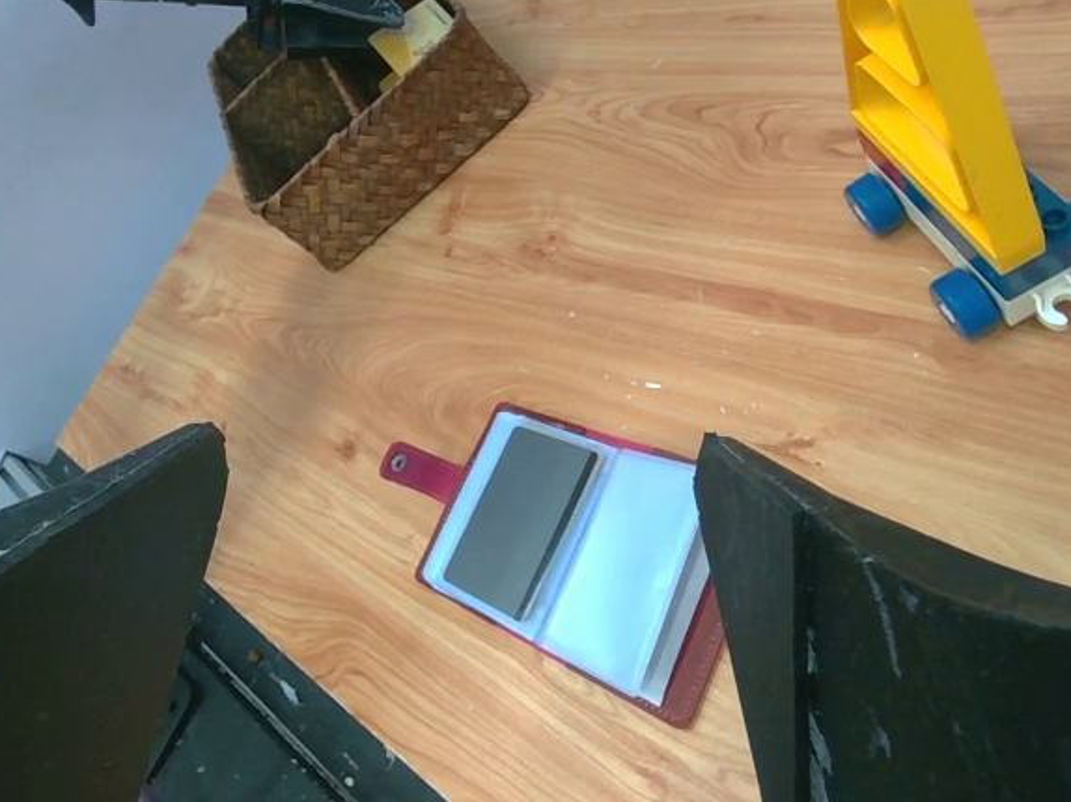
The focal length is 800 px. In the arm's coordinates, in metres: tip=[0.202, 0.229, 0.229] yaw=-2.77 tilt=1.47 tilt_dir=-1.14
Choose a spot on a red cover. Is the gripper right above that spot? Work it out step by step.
Red cover: pixel (411, 467)
Going straight down, the gripper lands at: (786, 657)
Offset right in the image: about -0.181 m
Offset up in the image: about 0.121 m
Image right, in the arm's axes = (cos(yaw), sin(yaw)) = (cos(-2.77), sin(-2.77)) = (-0.932, -0.363)
Image up, in the arm's axes = (-sin(yaw), cos(yaw)) = (0.363, -0.932)
Move = offset right * image right + offset up * image up = -0.181 * (-0.932, -0.363) + 0.121 * (0.363, -0.932) = (0.213, -0.047) m
Goal = tip + move = (0.202, 0.229) + (0.213, -0.047) = (0.415, 0.182) m
Distance to move = sqrt(0.213^2 + (-0.047)^2) = 0.218 m
Lined up (within 0.02 m)? 0.218 >= 0.02, so no
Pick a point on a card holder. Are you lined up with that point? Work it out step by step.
Card holder: pixel (620, 620)
Going straight down, the gripper lands at: (786, 657)
Offset right in the image: about -0.059 m
Offset up in the image: about 0.019 m
Image right, in the arm's axes = (cos(yaw), sin(yaw)) = (cos(-2.77), sin(-2.77)) = (-0.932, -0.363)
Image up, in the arm's axes = (-sin(yaw), cos(yaw)) = (0.363, -0.932)
Move = offset right * image right + offset up * image up = -0.059 * (-0.932, -0.363) + 0.019 * (0.363, -0.932) = (0.062, 0.004) m
Goal = tip + move = (0.202, 0.229) + (0.062, 0.004) = (0.264, 0.233) m
Distance to move = sqrt(0.062^2 + 0.004^2) = 0.062 m
Lined up (within 0.02 m)? 0.062 >= 0.02, so no
